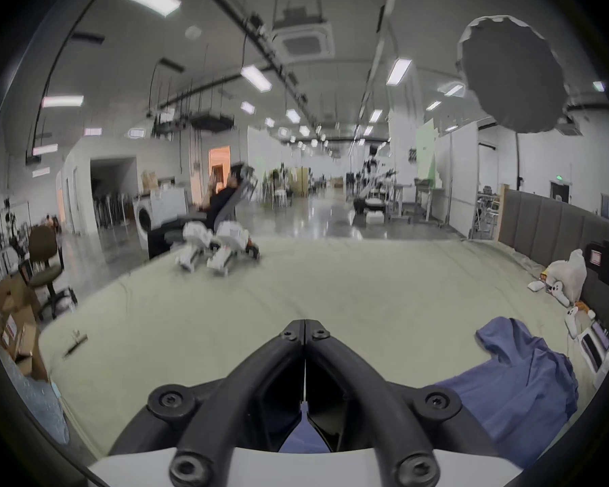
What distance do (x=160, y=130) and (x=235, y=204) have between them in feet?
22.609

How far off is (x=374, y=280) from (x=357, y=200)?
3.661 metres

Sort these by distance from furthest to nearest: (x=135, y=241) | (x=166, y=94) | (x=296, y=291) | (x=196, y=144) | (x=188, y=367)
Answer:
(x=196, y=144) → (x=166, y=94) → (x=135, y=241) → (x=296, y=291) → (x=188, y=367)

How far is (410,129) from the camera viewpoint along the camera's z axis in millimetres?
4618

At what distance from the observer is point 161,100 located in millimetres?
4013

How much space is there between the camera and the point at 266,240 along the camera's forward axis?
3.296 feet

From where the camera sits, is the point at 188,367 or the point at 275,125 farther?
the point at 275,125

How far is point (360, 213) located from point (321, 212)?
957 mm

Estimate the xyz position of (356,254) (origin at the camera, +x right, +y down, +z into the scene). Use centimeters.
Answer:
(22.3, 4.7, 79.5)

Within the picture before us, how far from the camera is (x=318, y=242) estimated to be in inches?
37.68

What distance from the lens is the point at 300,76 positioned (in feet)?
15.946

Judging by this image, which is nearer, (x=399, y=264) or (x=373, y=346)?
(x=373, y=346)

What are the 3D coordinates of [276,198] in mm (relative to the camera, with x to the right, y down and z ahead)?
(-867, -1386, 5763)

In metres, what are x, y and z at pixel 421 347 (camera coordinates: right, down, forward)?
(0.237, 0.213, 0.307)

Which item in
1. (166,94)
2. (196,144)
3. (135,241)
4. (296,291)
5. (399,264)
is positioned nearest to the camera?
(296,291)

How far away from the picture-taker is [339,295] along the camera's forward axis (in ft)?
1.692

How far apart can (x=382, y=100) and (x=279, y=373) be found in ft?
25.007

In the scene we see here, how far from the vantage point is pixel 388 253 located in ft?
2.575

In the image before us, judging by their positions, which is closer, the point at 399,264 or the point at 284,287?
the point at 284,287

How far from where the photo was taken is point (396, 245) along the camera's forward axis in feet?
2.888

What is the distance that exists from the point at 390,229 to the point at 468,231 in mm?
1290

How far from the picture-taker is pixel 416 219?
354.8 centimetres

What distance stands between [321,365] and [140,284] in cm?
79.2
